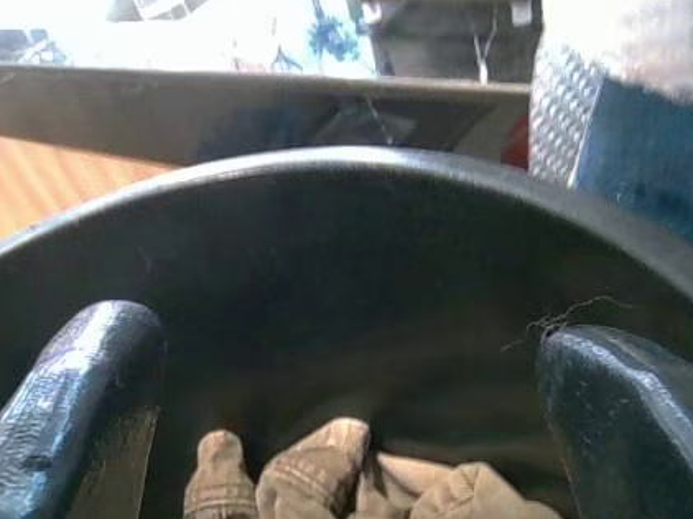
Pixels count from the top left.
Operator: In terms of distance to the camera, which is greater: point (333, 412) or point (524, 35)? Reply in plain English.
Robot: For point (333, 412) versus point (524, 35), the deeper object is point (524, 35).
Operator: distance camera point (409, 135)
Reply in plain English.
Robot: Point (409, 135) is at a depth of 0.413 metres.
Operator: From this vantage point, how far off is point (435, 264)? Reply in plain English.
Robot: Point (435, 264) sits 0.215 metres from the camera.
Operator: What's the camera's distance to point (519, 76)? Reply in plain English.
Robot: The estimated depth of point (519, 76) from the camera is 0.372 metres.
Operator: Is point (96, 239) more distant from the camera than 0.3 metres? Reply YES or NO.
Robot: NO
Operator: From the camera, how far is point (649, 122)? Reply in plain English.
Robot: The distance between the lens and point (649, 122) is 0.223 metres.
